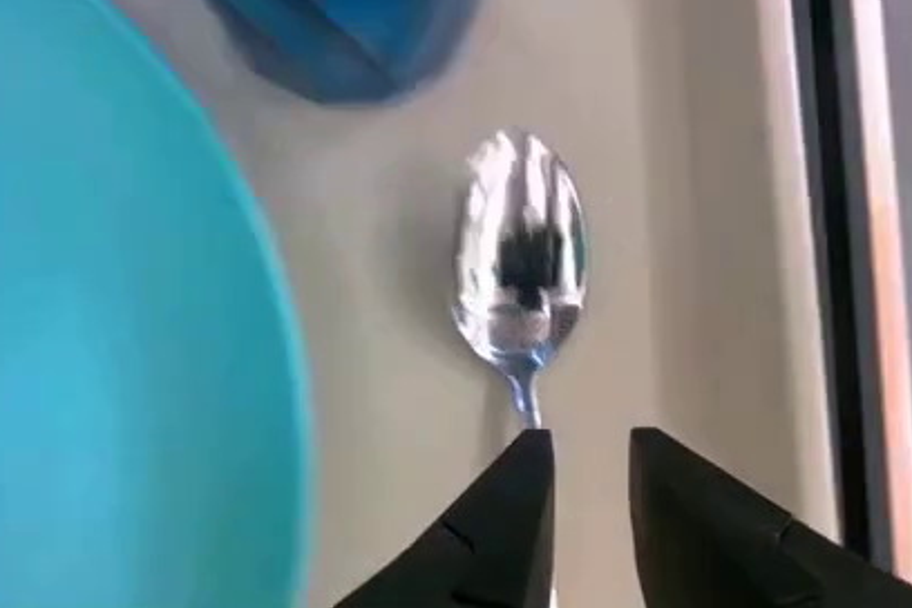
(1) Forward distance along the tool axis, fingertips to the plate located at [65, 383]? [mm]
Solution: 43 millimetres
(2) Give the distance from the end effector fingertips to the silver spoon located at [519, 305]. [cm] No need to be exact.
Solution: 6 centimetres
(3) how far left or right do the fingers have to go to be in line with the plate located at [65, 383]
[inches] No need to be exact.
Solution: left 4 inches
